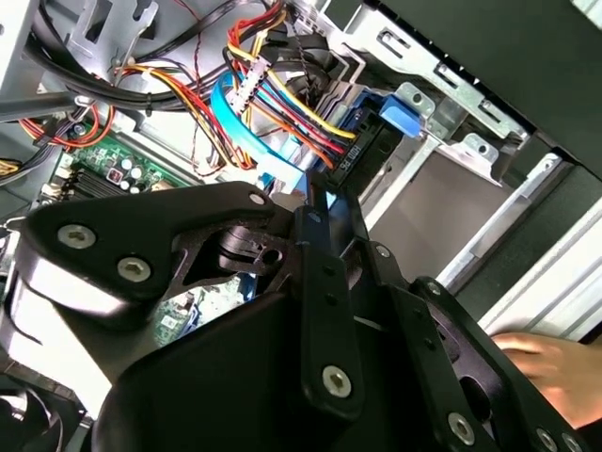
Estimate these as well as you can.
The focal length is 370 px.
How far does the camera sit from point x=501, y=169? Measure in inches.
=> 6 in
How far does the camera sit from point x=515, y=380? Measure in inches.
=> 4 in
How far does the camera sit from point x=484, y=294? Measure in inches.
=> 6 in
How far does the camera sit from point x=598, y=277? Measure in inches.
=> 14 in
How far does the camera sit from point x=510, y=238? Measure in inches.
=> 6 in
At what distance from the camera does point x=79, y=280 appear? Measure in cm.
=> 6 cm
